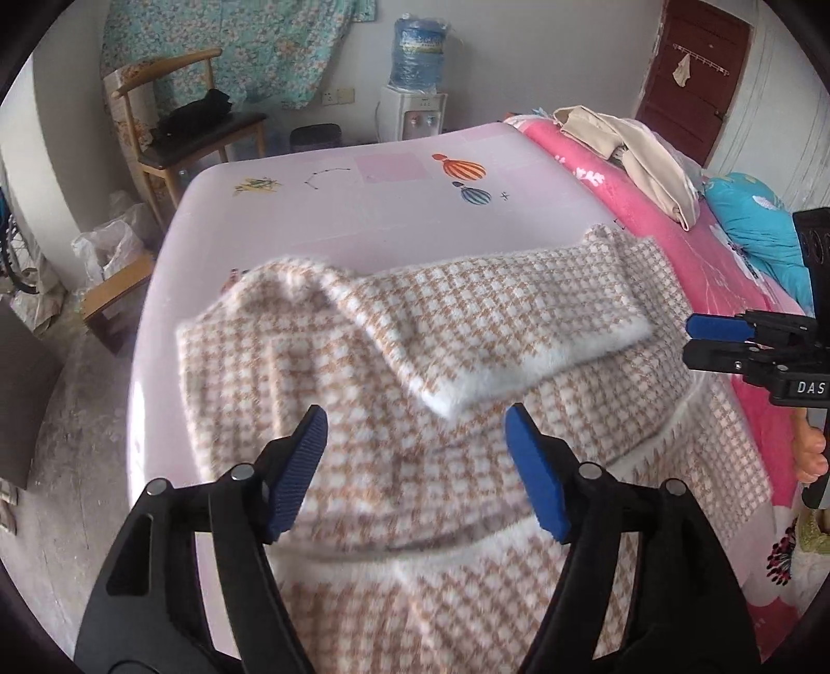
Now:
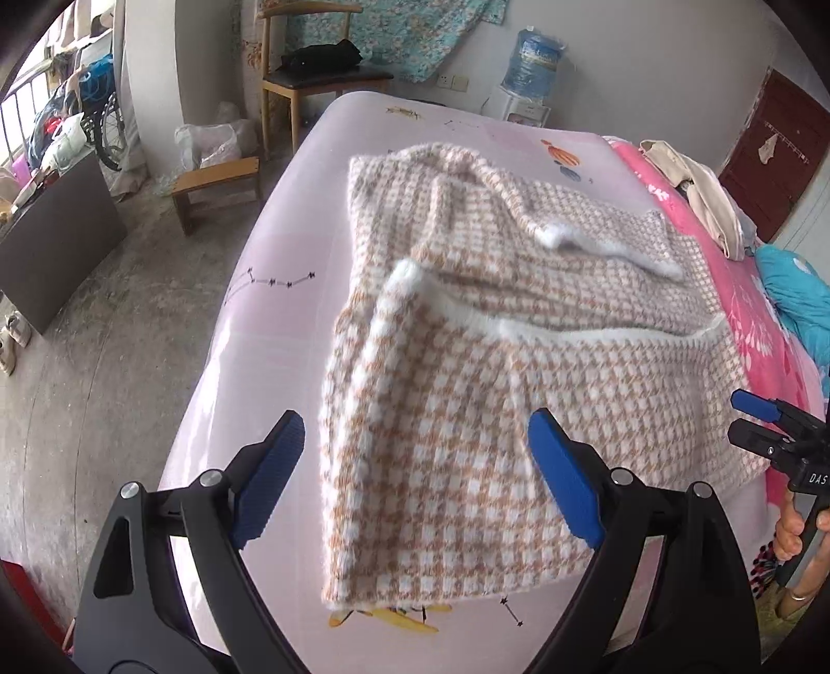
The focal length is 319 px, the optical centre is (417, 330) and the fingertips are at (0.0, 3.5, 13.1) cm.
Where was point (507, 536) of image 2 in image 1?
out of view
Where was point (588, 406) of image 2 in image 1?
[524, 616]
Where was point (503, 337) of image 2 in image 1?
[402, 581]
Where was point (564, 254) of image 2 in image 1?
[473, 411]
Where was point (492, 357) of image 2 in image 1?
[394, 604]
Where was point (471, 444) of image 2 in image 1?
out of view
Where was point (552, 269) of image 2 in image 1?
[456, 452]
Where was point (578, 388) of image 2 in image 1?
[509, 602]
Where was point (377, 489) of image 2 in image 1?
out of view
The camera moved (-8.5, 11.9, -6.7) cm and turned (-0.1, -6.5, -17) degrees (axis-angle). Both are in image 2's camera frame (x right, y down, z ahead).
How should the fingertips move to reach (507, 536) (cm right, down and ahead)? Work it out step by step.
In image 1: out of view, so can't triangulate
Depth ≈ 13.7 cm
Right of the camera ≈ 4.7 cm
Down from the camera ≈ 10.8 cm
Offset = (right, down, depth) − fingertips = (4.7, 10.8, 13.7) − (0.0, 3.5, 13.1) = (4.7, 7.3, 0.6) cm
Between the fingers? no
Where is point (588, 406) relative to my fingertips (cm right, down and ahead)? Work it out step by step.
In image 1: (524, 616)
Lens distortion: too large to triangulate
Depth ≈ 17.4 cm
Right of the camera ≈ 10.7 cm
Down from the camera ≈ 4.7 cm
Offset = (right, down, depth) − fingertips = (10.7, 4.7, 17.4) − (0.0, 3.5, 13.1) = (10.7, 1.2, 4.3) cm
Between the fingers? no
